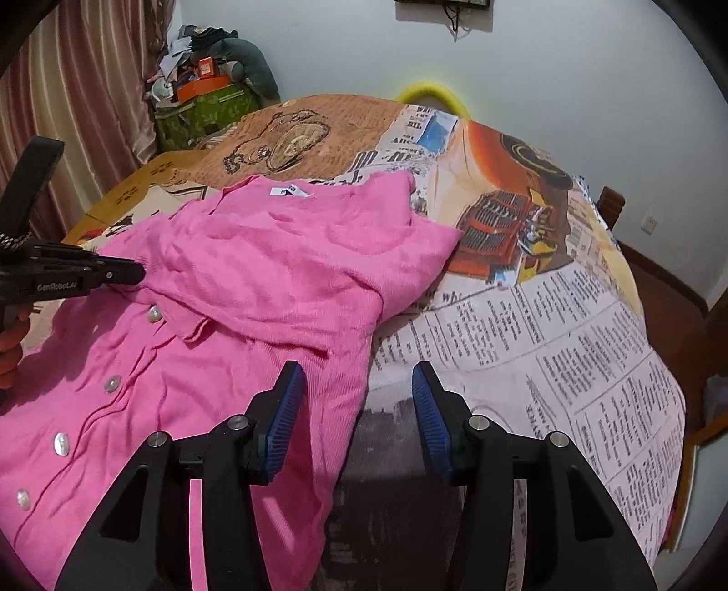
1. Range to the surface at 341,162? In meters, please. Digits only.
0.366
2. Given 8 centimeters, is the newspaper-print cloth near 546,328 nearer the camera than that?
No.
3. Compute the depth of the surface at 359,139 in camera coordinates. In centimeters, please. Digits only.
42.2
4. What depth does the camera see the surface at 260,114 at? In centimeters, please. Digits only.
55.2
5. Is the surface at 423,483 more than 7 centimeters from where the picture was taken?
Yes.
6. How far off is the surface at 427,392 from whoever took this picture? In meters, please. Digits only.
0.097
